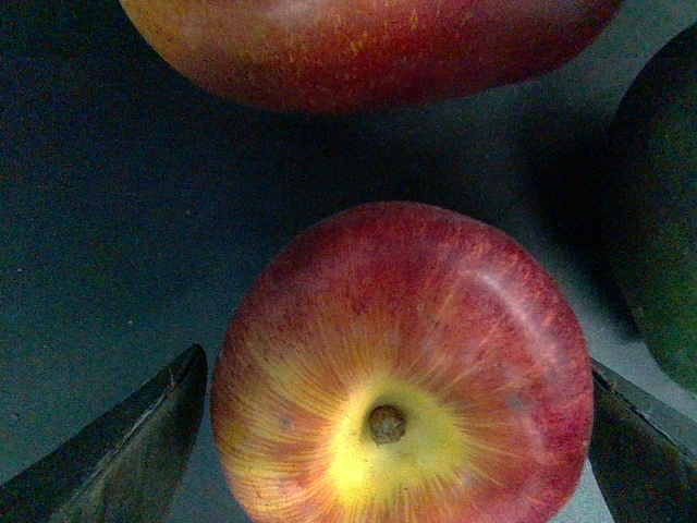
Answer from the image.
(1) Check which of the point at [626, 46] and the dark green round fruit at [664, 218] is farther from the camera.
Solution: The point at [626, 46]
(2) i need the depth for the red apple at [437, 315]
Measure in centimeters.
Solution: 6.8 cm
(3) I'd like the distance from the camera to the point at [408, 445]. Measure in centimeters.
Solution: 7.4 cm
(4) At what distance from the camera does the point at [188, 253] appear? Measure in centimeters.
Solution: 13.1 cm
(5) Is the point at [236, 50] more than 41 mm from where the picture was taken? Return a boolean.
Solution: True
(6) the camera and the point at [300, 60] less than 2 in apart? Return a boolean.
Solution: False
